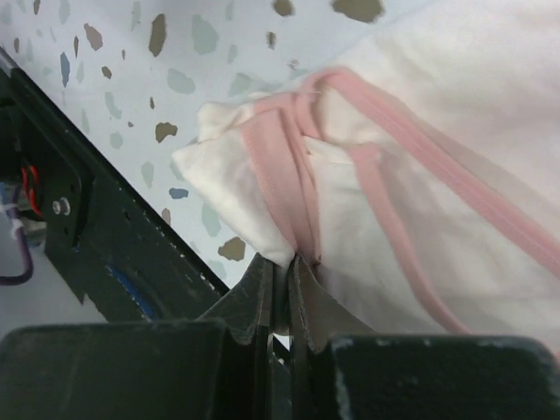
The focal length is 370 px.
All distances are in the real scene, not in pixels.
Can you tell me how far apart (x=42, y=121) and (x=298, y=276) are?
10.04 inches

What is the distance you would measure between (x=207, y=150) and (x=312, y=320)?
0.074m

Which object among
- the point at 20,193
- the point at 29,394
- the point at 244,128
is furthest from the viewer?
the point at 20,193

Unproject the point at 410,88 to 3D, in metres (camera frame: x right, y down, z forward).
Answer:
(0.041, -0.038, 0.115)

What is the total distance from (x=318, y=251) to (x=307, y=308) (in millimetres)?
50

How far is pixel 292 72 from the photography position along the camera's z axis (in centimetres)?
14.5

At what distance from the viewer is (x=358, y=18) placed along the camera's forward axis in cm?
12.6

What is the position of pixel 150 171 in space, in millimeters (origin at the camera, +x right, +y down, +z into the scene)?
(-75, -22, 216)

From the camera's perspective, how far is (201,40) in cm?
17.0

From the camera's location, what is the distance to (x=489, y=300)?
11.4 cm

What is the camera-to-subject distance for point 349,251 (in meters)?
0.134

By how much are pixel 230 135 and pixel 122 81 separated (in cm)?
12.0

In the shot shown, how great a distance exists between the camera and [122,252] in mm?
249

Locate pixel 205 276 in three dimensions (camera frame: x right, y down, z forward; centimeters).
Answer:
(-4.1, 3.7, 20.4)

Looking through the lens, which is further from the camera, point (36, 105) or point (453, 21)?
point (36, 105)

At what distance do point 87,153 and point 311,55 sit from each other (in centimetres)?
18.1

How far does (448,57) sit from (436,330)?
8.8 centimetres

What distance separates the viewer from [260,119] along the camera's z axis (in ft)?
0.423

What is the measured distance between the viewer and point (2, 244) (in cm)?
39.2

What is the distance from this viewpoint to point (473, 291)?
0.380 feet

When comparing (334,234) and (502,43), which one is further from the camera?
(334,234)

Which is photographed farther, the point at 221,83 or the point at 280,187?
the point at 221,83

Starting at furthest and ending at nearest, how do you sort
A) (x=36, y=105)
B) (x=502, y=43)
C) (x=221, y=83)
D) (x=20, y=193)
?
(x=20, y=193)
(x=36, y=105)
(x=221, y=83)
(x=502, y=43)
